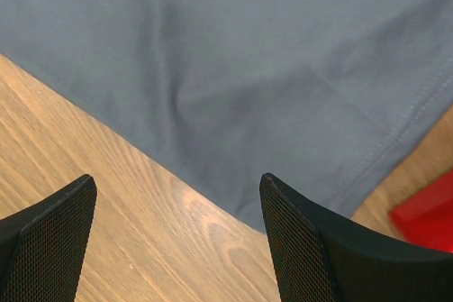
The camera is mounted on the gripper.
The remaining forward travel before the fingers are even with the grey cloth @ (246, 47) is 9.4 cm.
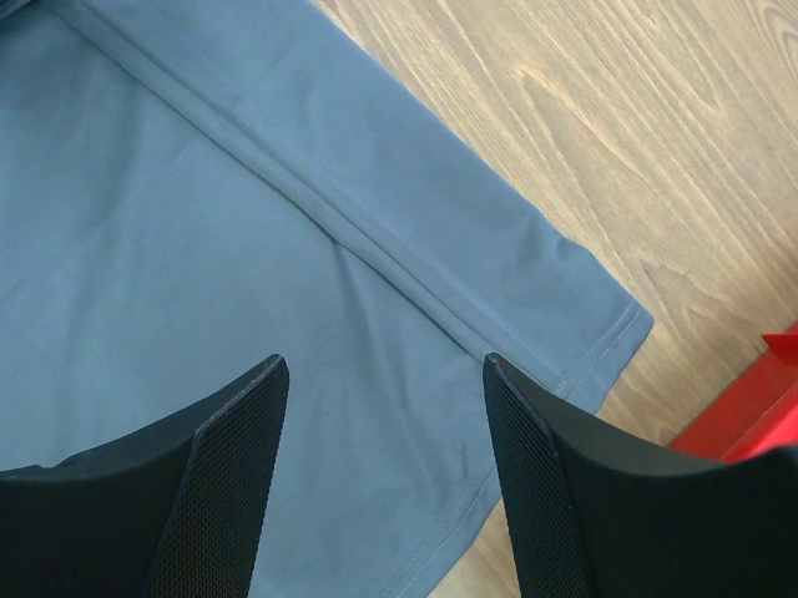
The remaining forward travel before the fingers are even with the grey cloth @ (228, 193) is 13.4 cm.
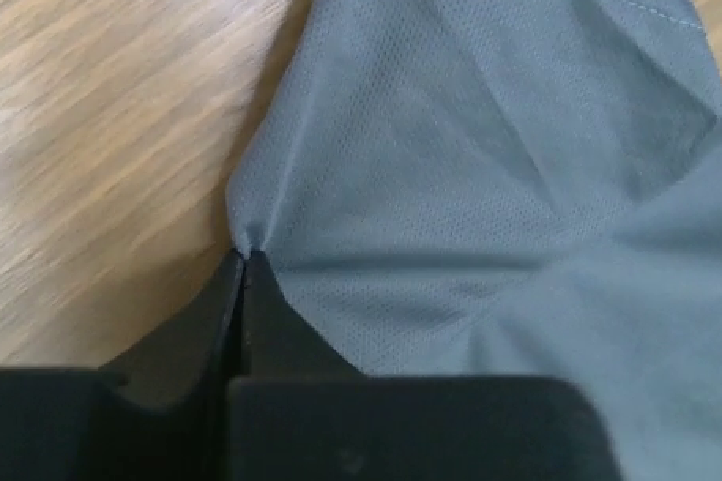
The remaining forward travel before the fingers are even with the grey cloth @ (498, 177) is 2.2 cm.
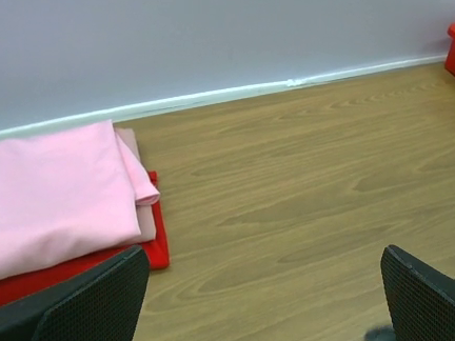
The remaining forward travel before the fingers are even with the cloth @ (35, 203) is 18.9 cm.
